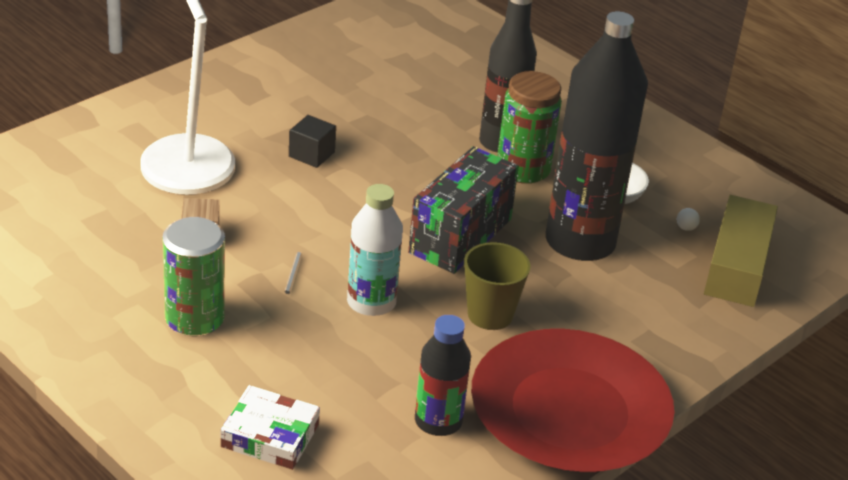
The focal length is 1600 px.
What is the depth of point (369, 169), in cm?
203.5
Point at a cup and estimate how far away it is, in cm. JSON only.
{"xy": [494, 283], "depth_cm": 175.5}
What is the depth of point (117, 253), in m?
1.86
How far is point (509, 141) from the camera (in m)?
2.00
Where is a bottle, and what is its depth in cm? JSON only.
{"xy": [443, 378], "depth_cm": 162.1}
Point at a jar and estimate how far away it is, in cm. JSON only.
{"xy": [530, 124], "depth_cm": 197.4}
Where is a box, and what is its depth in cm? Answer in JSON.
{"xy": [270, 427], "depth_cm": 162.6}
